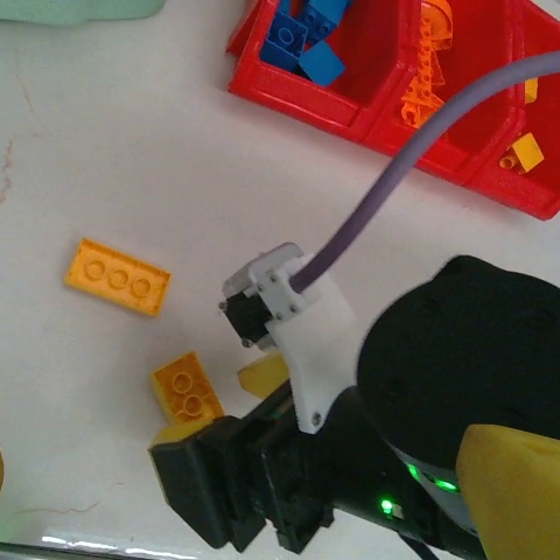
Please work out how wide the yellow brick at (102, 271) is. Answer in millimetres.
31
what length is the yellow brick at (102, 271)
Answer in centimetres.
6
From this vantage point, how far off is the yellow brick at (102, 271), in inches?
12
